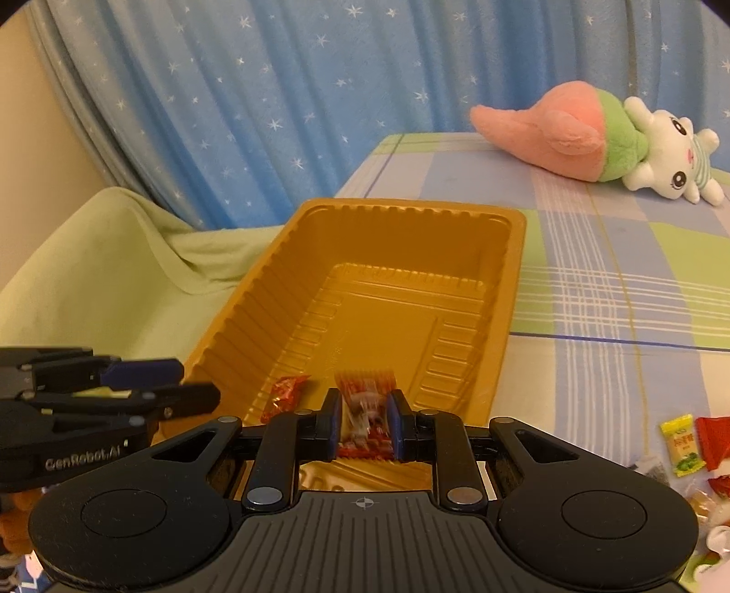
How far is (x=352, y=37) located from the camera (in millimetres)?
482

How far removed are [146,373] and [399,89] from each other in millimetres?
631

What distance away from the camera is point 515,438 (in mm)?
77

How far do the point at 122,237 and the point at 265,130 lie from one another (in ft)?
1.842

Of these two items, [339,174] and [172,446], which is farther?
[339,174]

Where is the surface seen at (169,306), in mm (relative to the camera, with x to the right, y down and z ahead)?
(-640, -29, 994)

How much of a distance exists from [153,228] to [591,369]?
114.2 cm

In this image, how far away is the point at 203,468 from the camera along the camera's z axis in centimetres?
6.2

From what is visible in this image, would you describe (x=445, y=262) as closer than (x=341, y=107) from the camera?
Yes

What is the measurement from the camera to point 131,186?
2.977ft

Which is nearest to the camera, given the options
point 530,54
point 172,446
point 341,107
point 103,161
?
point 172,446

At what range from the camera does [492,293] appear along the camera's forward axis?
24.1cm

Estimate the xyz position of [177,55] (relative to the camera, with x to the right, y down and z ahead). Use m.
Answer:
(-0.479, -0.667, 0.583)

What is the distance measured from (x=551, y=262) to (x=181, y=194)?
105.9 cm

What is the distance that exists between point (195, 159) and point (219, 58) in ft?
1.076

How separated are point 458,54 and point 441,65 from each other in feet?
0.133

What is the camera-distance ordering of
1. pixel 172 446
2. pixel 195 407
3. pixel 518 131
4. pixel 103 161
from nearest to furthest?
pixel 172 446, pixel 195 407, pixel 518 131, pixel 103 161

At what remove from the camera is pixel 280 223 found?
1010 mm

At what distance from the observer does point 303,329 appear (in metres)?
0.314

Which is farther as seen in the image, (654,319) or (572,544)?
(654,319)

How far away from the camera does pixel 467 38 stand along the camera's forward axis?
0.428 metres

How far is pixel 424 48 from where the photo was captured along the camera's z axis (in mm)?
467

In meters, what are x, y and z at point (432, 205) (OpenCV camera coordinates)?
(0.058, -0.094, 0.277)
